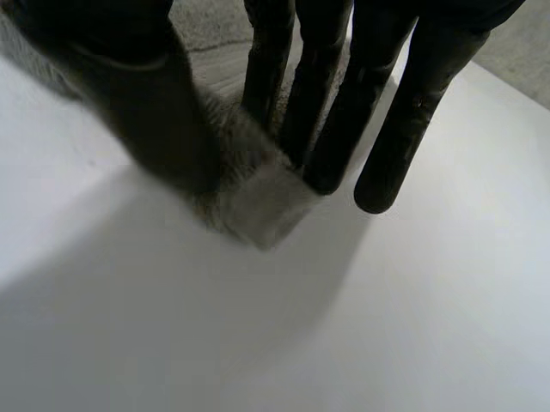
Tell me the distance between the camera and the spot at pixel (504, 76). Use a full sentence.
The image puts the spot at pixel (504, 76) at a depth of 53.6 cm.
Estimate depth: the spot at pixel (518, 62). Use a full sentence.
The z-distance from the camera to the spot at pixel (518, 62) is 51.8 cm.
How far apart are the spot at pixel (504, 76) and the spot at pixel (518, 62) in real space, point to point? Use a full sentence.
The Euclidean distance from the spot at pixel (504, 76) to the spot at pixel (518, 62) measures 2.6 cm.
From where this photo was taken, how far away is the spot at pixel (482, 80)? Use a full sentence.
The image puts the spot at pixel (482, 80) at a depth of 47.9 cm.
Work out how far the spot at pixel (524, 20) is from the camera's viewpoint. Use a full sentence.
From the viewpoint of this photo, the spot at pixel (524, 20) is 49.1 cm away.
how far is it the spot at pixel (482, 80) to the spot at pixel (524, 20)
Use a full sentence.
The spot at pixel (524, 20) lies at a distance from the spot at pixel (482, 80) of about 11.6 cm.
